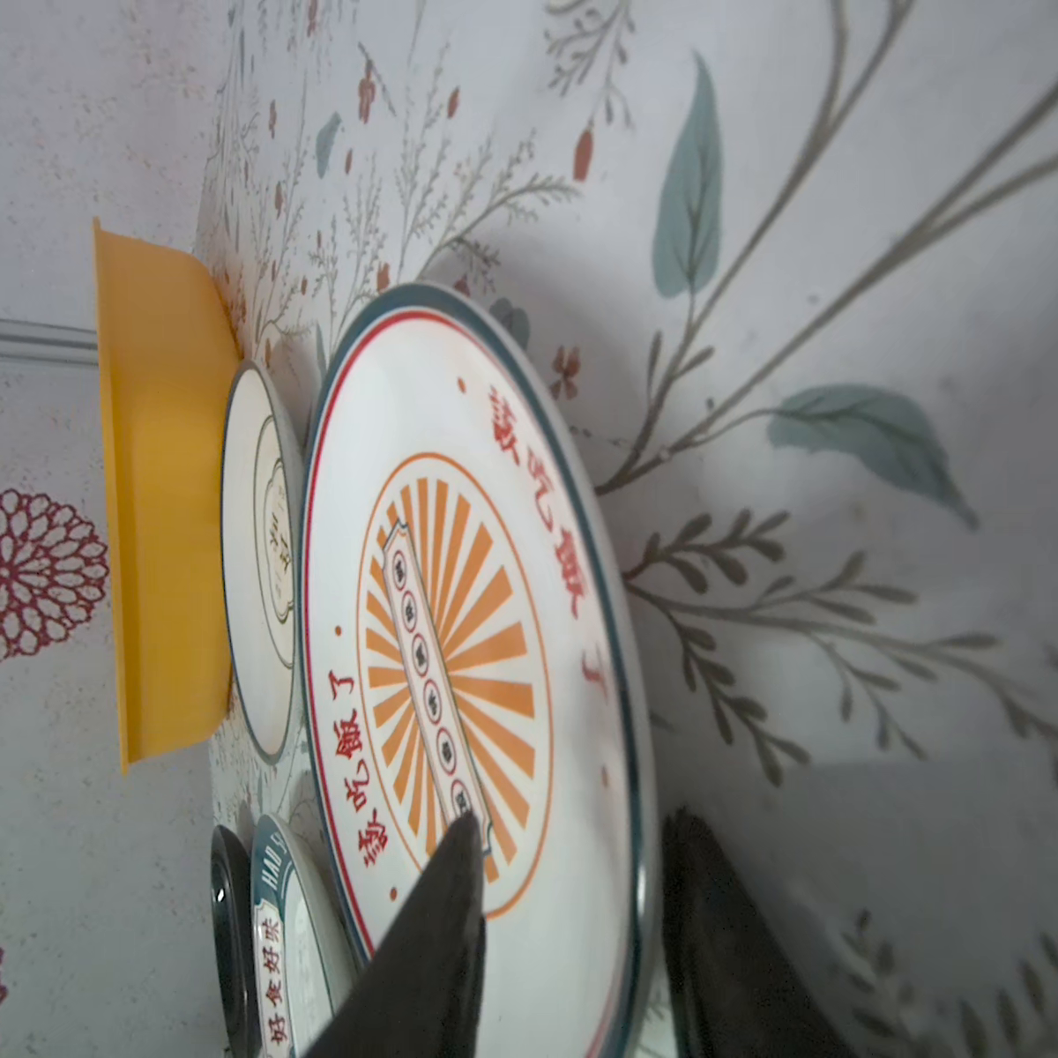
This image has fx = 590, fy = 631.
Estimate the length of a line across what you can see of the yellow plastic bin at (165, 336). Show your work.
Real size ≈ 34.6 cm
Edges: (164, 248), (187, 745)
Size in pixels = √((187 - 164)² + (745 - 248)²) = 498 px
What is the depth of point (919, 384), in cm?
6.7
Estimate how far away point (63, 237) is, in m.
0.563
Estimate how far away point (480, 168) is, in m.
0.141
